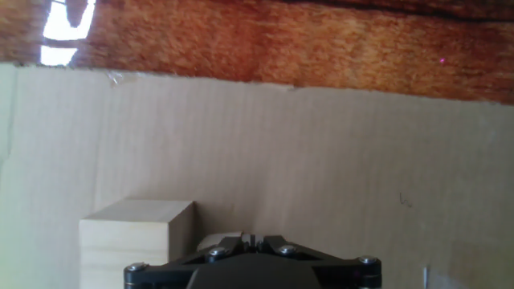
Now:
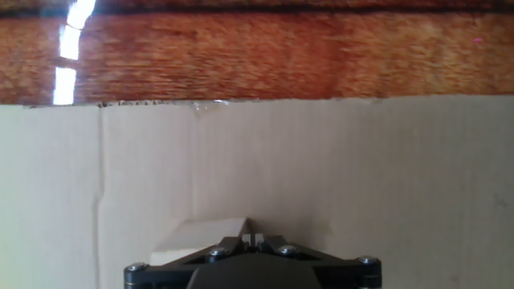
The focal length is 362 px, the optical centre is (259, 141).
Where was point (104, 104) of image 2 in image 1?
[22, 64]
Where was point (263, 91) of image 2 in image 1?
[184, 68]
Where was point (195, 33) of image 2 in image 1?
[122, 2]
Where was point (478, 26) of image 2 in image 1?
[400, 26]
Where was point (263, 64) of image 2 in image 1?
[186, 41]
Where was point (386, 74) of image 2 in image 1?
[306, 64]
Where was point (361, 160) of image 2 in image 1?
[273, 147]
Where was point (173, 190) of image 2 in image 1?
[80, 160]
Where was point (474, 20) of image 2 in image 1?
[396, 20]
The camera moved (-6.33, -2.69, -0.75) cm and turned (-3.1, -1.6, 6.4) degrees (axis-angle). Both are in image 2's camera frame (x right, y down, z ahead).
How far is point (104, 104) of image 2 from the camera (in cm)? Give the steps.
Same point in image 1: (22, 64)
Lens distortion: small
Without the rotation = (22, 64) rotated by (3.1, 1.6, -6.4) degrees = (26, 71)
Disparity in x = 26 - 104 = -78 px
Pixels from centre = 26 - 259 = -233 px
Depth = (focal length × move right - pixels from centre × move ahead) / disparity = (362 × (-6.33) - (-233) × (-0.75)) / (-78) = (-2291.46 - 174.75) / (-78) = -2466.21 / (-78) = 31.6 cm
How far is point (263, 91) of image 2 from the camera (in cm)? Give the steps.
Same point in image 1: (184, 68)
Lens distortion: small
Without the rotation = (184, 68) rotated by (3.1, 1.6, -6.4) degrees = (185, 56)
Disparity in x = 185 - 263 = -78 px
Pixels from centre = 185 - 259 = -74 px
Depth = (focal length × move right - pixels from centre × move ahead) / disparity = (362 × (-6.33) - (-74) × (-0.75)) / (-78) = (-2291.46 - 55.5) / (-78) = -2346.96 / (-78) = 30.1 cm
